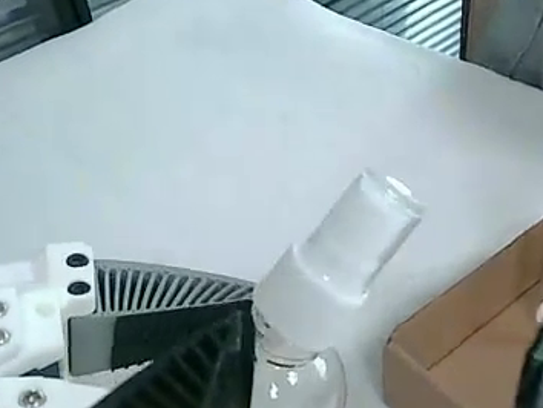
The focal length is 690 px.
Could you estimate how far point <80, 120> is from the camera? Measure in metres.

0.636 metres

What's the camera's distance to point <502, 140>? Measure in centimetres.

55.3 centimetres

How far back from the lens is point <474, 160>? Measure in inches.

21.1 inches

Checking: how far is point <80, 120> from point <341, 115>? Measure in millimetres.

236 millimetres

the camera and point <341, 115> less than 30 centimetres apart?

No

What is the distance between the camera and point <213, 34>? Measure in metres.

0.729 metres

